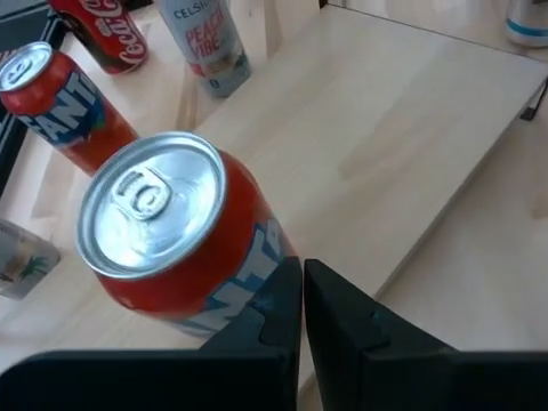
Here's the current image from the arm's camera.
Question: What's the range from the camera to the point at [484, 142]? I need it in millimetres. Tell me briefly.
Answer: Looks like 233 millimetres.

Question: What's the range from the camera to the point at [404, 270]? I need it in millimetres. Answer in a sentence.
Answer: It's about 252 millimetres away.

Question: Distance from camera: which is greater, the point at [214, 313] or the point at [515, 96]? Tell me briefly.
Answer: The point at [515, 96].

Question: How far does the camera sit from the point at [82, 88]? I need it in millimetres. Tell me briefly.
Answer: Around 303 millimetres.

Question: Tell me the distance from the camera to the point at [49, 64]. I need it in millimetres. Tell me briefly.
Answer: Roughly 282 millimetres from the viewpoint.

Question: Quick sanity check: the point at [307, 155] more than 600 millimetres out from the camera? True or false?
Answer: False.

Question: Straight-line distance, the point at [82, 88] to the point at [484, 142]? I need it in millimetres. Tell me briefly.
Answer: Roughly 305 millimetres.

